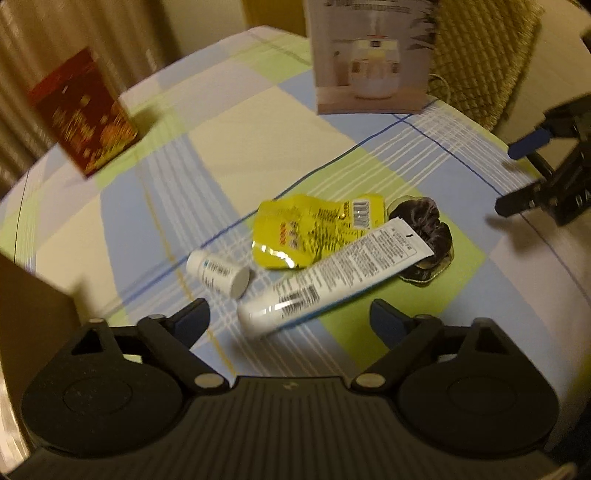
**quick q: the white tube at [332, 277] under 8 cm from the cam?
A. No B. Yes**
A.

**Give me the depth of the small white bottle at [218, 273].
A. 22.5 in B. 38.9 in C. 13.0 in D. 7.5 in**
D.

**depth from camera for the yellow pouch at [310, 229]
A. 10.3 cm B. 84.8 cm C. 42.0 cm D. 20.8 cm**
D.

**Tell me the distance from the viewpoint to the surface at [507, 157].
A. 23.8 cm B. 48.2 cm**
A.

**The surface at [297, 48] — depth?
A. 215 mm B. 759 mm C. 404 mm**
C.

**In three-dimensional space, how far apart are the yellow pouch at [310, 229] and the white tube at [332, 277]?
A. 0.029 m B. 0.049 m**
B.

